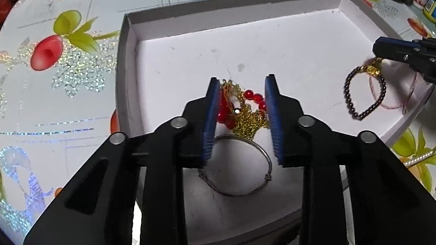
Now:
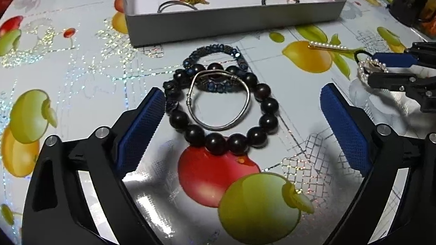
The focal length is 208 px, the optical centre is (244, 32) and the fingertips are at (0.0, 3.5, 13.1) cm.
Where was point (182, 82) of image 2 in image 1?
out of view
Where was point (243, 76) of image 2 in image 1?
out of view
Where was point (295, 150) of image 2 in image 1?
out of view
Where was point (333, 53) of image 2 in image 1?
[421, 165]
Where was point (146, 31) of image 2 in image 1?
out of view
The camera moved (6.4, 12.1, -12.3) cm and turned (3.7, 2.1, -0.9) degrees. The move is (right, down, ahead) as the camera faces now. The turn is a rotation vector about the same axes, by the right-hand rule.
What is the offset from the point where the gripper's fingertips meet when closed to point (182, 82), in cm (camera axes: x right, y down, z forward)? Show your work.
Match in image 1: out of view, so can't triangulate
Estimated depth: about 15.9 cm
Right of the camera: about -5.0 cm
Down from the camera: about 4.0 cm
From the fingertips = (right, down, depth) - fingertips = (-5.0, 4.0, 15.9) - (0.0, 3.5, 13.1) = (-5.0, 0.5, 2.8) cm
Between the fingers? no
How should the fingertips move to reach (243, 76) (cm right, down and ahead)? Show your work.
Match in image 1: out of view, so can't triangulate
Estimated depth: about 16.8 cm
Right of the camera = (x - centre x) * depth / focal length = (243 - 244) * 16.8 / 208 = -0.1 cm
Down from the camera = (y - centre y) * depth / focal length = (76 - 32) * 16.8 / 208 = 3.6 cm
From the fingertips = (right, down, depth) - fingertips = (-0.1, 3.6, 16.8) - (0.0, 3.5, 13.1) = (-0.1, 0.1, 3.7) cm
Between the fingers? no
